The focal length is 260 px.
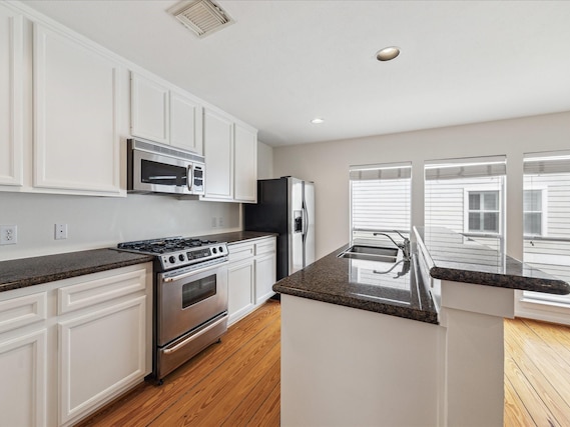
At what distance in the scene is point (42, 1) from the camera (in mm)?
1371

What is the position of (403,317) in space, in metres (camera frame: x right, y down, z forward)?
(0.43, 0.38, 0.97)

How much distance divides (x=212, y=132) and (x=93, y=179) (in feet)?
4.47

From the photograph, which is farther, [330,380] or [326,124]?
[326,124]

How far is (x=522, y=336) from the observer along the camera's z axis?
2.84m

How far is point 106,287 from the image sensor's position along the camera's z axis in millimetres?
1545

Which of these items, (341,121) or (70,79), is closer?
(70,79)

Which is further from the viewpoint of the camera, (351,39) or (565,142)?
(565,142)

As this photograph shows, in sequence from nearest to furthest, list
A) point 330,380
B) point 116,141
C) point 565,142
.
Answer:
point 330,380
point 116,141
point 565,142

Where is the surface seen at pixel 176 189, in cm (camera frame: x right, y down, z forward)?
(-99, -22, 231)

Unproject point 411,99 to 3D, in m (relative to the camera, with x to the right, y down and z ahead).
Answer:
(1.29, -1.17, 2.71)

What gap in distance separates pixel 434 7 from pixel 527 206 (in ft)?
9.83

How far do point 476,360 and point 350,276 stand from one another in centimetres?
61

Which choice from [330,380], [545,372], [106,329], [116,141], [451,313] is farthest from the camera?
[545,372]

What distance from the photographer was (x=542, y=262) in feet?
10.9

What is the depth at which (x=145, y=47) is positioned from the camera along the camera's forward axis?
1776mm

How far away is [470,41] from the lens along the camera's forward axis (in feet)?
5.87

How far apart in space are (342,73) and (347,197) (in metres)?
2.24

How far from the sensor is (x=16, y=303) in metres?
1.17

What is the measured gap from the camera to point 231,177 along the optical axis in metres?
3.13

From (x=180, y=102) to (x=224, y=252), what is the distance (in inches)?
58.6

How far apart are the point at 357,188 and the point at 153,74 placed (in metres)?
3.14

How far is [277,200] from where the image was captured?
3595 mm
